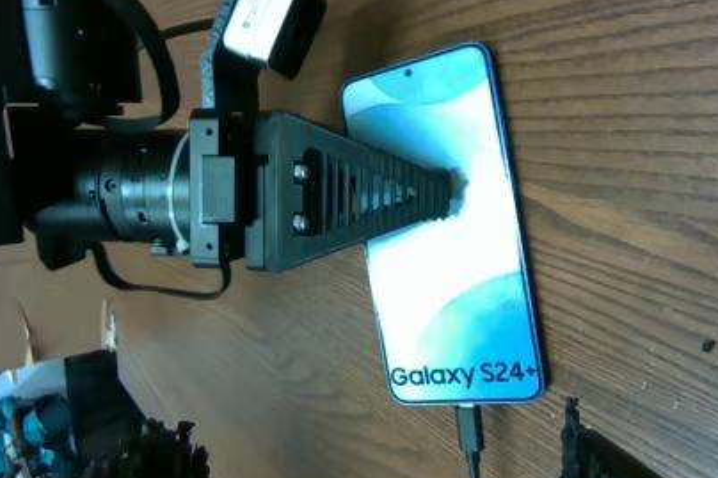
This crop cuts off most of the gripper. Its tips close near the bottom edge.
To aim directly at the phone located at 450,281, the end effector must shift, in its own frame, down.
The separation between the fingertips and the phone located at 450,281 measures 179 mm.
